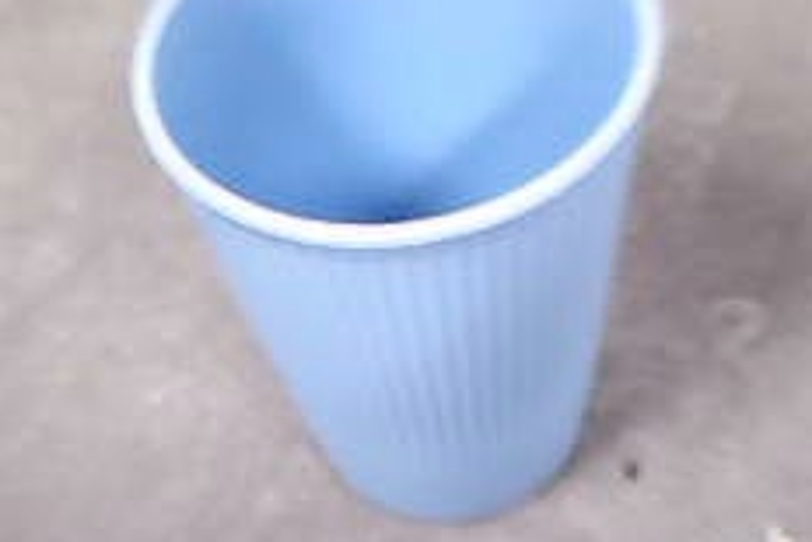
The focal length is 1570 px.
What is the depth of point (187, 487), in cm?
32.6
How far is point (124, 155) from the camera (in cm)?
38.4
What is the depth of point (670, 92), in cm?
37.6
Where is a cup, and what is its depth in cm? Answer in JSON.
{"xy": [407, 183], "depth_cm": 30.8}
